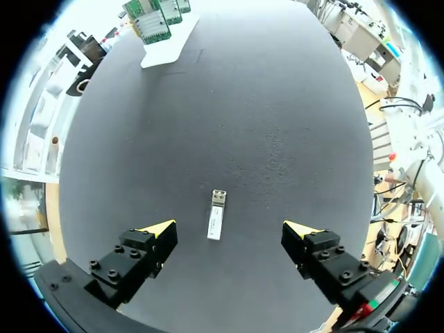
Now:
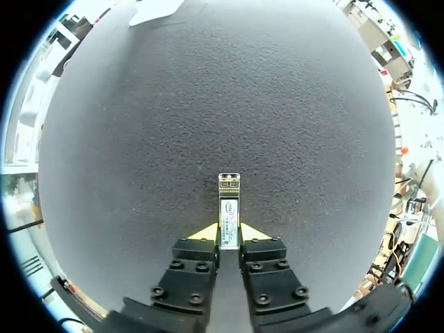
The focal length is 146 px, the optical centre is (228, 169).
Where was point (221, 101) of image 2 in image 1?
[213, 139]
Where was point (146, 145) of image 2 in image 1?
[162, 170]
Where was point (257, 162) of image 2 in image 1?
[238, 181]
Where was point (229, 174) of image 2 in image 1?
[219, 191]
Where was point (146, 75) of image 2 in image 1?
[158, 116]
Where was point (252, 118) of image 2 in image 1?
[235, 150]
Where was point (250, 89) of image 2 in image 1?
[234, 129]
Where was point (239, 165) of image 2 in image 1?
[226, 184]
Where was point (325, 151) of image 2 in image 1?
[292, 170]
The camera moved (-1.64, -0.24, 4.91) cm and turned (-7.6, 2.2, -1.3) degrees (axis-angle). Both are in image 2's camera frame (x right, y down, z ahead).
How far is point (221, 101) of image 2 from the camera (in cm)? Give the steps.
Same point in image 1: (213, 139)
Lens distortion: too large to triangulate
Estimated depth ≈ 10.3 cm
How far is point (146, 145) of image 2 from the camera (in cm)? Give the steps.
Same point in image 1: (162, 170)
Lens distortion: too large to triangulate
Estimated depth ≈ 10.1 cm
